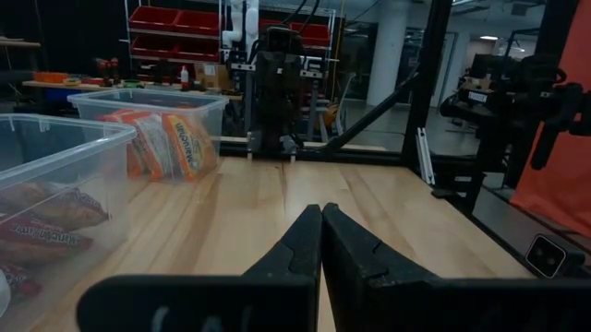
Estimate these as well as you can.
I need the width of the orange-yellow packet @ (x=187, y=134). Answer in inches. No need to be exact. Write numbers in words. Three inches
How do the orange-yellow packet @ (x=187, y=134) and the dark red Maruchan packet @ (x=35, y=243) compare, which is closer to the camera? The dark red Maruchan packet
